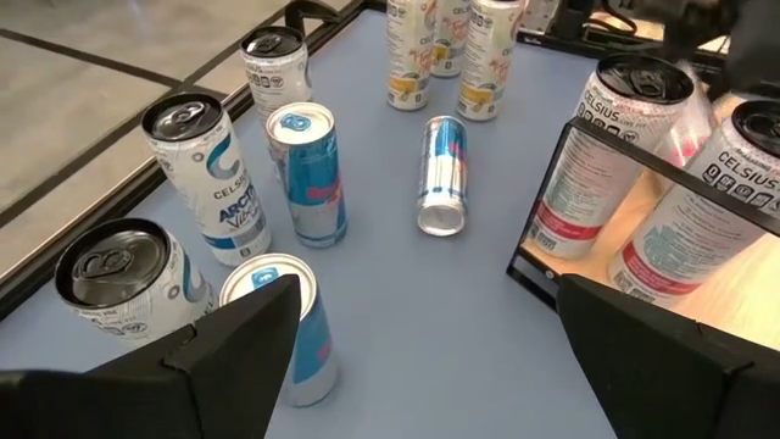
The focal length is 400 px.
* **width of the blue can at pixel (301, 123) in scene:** 0.05m
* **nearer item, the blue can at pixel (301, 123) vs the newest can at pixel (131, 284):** The newest can
